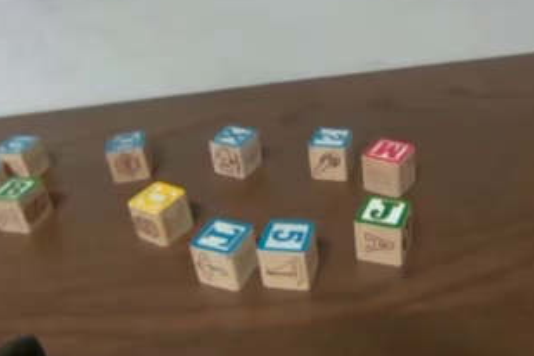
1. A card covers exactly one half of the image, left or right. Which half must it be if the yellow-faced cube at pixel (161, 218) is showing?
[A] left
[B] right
B
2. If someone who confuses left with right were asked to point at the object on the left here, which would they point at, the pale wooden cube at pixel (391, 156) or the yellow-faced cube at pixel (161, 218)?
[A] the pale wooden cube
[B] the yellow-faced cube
A
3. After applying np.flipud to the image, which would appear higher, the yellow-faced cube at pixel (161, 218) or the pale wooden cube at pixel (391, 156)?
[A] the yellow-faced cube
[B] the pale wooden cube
A
